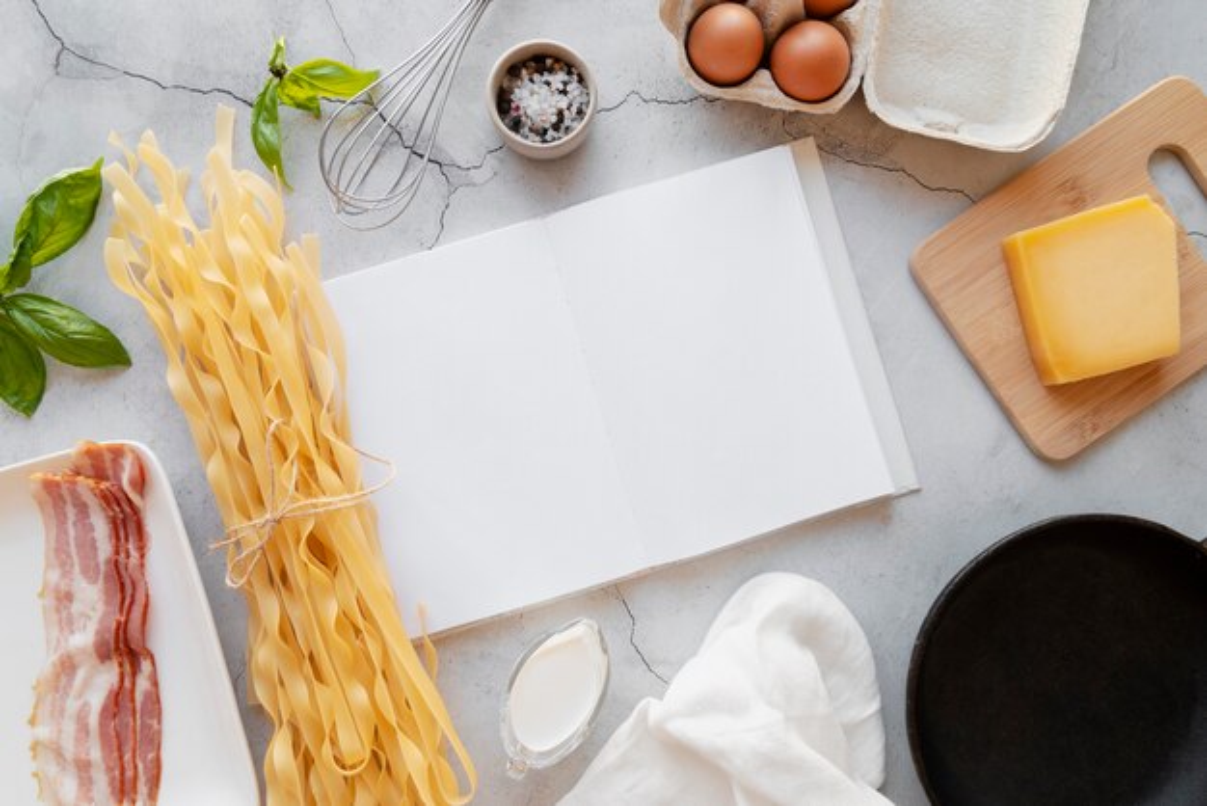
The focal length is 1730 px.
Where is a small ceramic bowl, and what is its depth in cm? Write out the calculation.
Pixel: (523, 56)
Endpoints: (531, 39), (550, 159)
Apparent size = sqrt((550 - 531)**2 + (159 - 39)**2) = 121 px
True size ~ 6.8 cm
Depth = focal length * true size / apparent size = 1730 * 6.8 / 121 = 97.2 cm
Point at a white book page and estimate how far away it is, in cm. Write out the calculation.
Pixel: (720, 357)
Endpoints: (662, 184), (774, 527)
Apparent size = sqrt((774 - 662)**2 + (527 - 184)**2) = 361 px
True size ~ 21.0 cm
Depth = focal length * true size / apparent size = 1730 * 21.0 / 361 = 100.6 cm
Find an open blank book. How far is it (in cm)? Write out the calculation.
Pixel: (616, 390)
Endpoints: (367, 471), (858, 309)
Apparent size = sqrt((858 - 367)**2 + (471 - 309)**2) = 517 px
True size ~ 30.1 cm
Depth = focal length * true size / apparent size = 1730 * 30.1 / 517 = 100.7 cm
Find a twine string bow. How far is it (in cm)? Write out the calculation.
Pixel: (288, 511)
Endpoints: (211, 548), (373, 454)
Apparent size = sqrt((373 - 211)**2 + (548 - 454)**2) = 187 px
True size ~ 10.2 cm
Depth = focal length * true size / apparent size = 1730 * 10.2 / 187 = 94.4 cm
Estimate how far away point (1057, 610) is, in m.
1.00
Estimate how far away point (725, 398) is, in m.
1.01
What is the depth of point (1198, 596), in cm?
99.7
